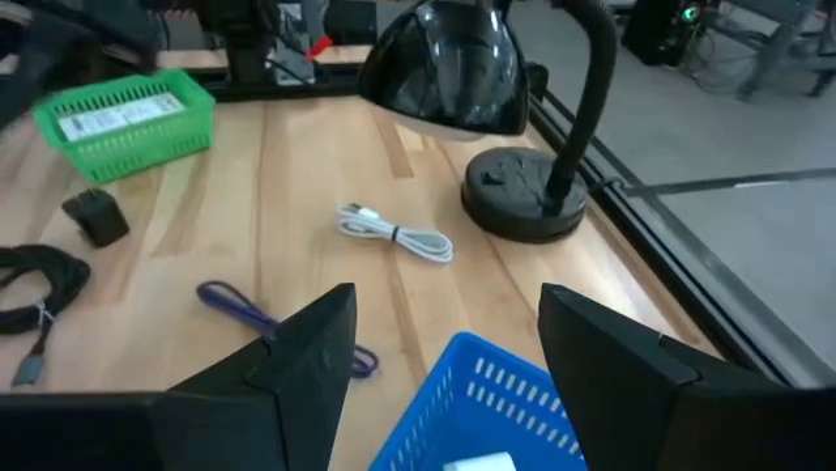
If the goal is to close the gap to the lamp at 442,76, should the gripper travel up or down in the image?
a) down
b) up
b
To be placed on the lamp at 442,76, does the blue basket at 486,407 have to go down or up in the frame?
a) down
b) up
b
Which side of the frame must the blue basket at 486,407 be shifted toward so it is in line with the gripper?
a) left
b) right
a
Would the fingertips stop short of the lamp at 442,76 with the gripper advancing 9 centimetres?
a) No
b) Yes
b
